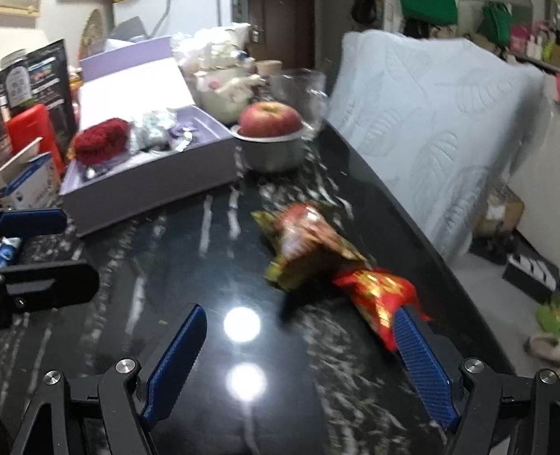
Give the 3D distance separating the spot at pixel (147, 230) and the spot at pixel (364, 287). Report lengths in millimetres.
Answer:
225 millimetres.
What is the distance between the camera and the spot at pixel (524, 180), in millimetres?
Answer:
1103 millimetres.
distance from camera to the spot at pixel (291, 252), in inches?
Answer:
7.4 inches.
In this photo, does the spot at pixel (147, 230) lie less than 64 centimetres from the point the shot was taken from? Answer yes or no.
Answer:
Yes.
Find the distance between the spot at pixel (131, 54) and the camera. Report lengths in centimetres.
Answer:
49.9 centimetres.
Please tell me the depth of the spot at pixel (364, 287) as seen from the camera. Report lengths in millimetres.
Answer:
180 millimetres.
